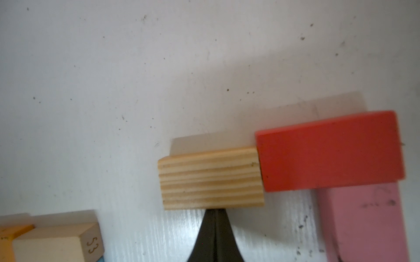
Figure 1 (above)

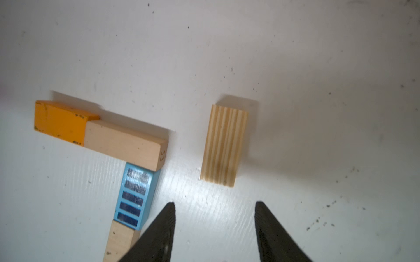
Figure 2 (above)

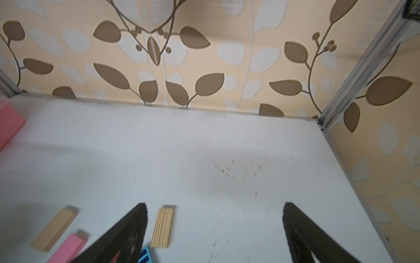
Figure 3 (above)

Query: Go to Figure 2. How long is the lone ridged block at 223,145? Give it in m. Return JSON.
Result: {"value_m": 0.062}
